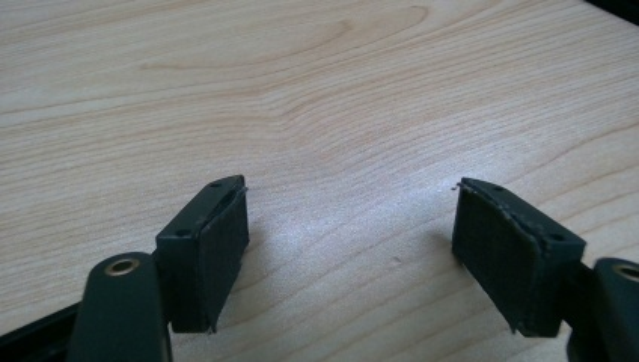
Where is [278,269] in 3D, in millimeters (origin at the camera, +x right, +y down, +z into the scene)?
(-13, 27, 101)

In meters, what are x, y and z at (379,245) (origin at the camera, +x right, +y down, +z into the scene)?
(0.019, 0.020, 0.105)

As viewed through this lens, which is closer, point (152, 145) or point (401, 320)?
point (401, 320)

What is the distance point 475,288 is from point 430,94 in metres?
0.079

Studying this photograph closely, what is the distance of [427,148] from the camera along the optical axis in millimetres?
124

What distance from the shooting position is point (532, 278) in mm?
61

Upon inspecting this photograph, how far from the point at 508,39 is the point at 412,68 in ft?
0.174

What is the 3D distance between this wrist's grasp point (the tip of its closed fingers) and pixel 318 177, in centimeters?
1.4

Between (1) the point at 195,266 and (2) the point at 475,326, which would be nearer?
(1) the point at 195,266

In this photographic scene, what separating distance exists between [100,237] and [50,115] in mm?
64

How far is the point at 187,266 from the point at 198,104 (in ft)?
0.286

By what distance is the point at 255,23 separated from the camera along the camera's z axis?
160 mm

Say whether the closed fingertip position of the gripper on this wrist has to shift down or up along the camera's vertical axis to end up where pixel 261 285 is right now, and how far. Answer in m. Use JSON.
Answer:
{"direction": "down", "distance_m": 0.024}

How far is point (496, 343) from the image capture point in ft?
0.298

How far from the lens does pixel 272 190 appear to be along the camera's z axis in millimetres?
115

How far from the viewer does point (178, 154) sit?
122 millimetres

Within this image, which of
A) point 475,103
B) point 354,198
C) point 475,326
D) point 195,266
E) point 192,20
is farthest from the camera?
point 192,20

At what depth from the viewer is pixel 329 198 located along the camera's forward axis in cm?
11.3

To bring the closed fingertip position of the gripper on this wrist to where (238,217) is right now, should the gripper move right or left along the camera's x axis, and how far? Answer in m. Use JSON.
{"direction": "left", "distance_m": 0.031}

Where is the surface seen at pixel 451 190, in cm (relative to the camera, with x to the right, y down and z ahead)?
(4.6, 0.3, 11.5)

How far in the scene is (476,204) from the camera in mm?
79

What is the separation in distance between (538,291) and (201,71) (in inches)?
5.62

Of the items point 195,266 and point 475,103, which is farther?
point 475,103

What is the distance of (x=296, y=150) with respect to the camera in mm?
123

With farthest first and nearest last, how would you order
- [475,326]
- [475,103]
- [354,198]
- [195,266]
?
[475,103] → [354,198] → [475,326] → [195,266]

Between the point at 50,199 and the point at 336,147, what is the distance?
4.03 inches

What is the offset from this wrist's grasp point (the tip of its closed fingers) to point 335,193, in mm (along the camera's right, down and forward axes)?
(-4, -3, 1)
